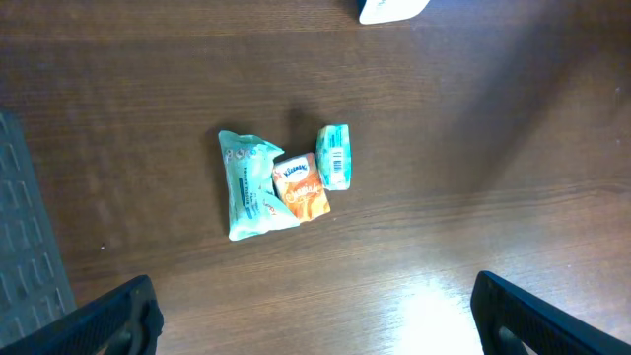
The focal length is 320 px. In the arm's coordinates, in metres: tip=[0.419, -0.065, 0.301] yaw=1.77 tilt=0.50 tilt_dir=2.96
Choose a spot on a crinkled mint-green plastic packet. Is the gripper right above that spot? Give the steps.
Crinkled mint-green plastic packet: at (261, 215)
Spot straight below the gripper: (267, 209)
Error right in the picture: about -0.007 m
Error up in the picture: about -0.008 m
Picture right, in the arm's axes = (cos(yaw), sin(yaw)) = (cos(1.77), sin(1.77)) = (-0.198, 0.980)
Picture up, in the arm's axes = (-sin(yaw), cos(yaw)) = (-0.980, -0.198)
Move = error right * picture right + error up * picture up = -0.007 * (-0.198, 0.980) + (-0.008) * (-0.980, -0.198) = (0.009, -0.005) m
New position = tip + move = (0.419, -0.065) + (0.009, -0.005) = (0.428, -0.070) m
Distance to move = sqrt(0.009^2 + (-0.005)^2) = 0.010 m
Lined up (within 0.02 m)? 0.010 < 0.02, so yes
